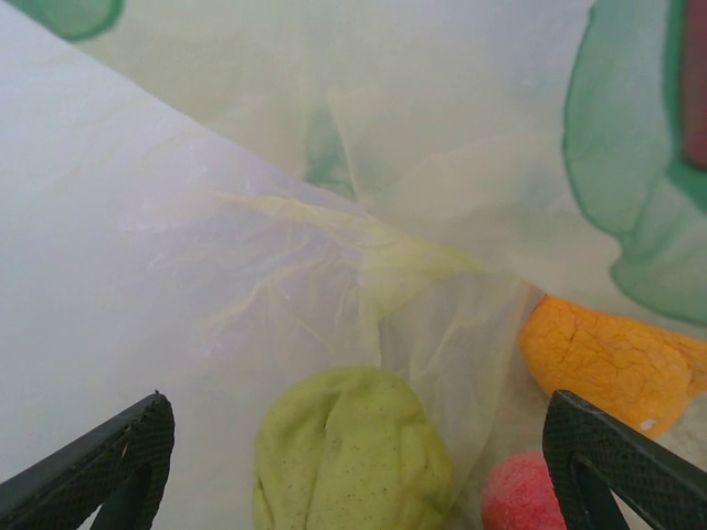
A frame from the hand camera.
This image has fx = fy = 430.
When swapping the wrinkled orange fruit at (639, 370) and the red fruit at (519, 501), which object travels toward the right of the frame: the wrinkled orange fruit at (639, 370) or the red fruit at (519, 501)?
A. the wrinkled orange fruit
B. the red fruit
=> B.
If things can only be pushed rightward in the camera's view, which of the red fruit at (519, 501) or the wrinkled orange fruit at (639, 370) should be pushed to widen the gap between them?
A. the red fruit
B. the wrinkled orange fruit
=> B.
